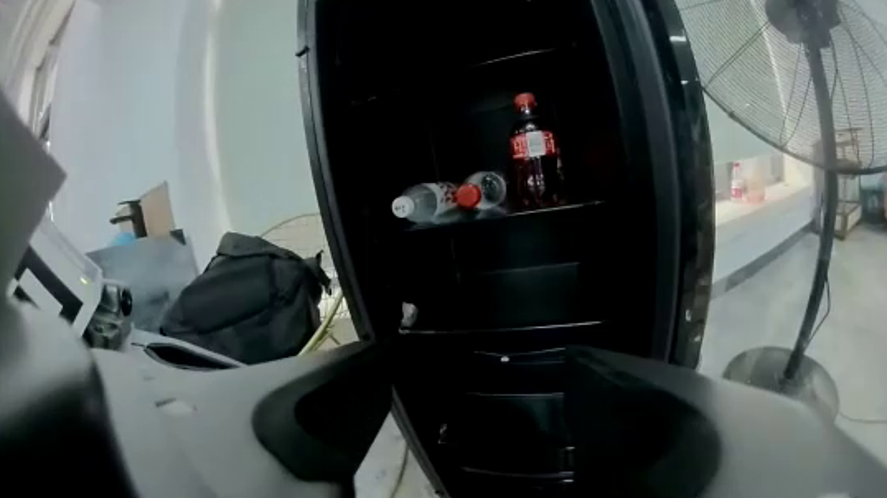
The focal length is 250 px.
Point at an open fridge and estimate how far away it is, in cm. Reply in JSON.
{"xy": [495, 291], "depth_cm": 56.1}
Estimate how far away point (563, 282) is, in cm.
51.9
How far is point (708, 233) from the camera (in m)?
0.156
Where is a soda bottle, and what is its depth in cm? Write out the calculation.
Position in the image: (526, 167)
Endpoints: (513, 152), (558, 148)
Apparent size = √((558 − 513)² + (152 − 148)²) = 45 px
Actual size ≈ 6.2 cm
Depth = focal length × actual size ÷ apparent size = 250 × 6.2 ÷ 45 = 34.4 cm
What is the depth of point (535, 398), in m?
0.481
